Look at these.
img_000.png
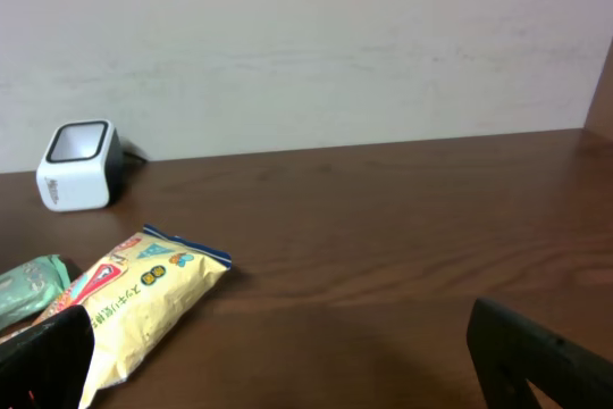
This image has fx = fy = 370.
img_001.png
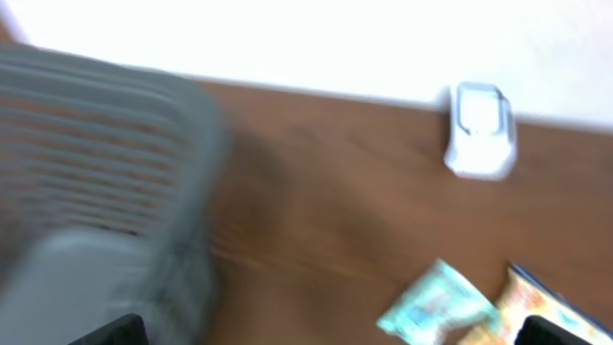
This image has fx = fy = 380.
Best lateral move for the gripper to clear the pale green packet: left.
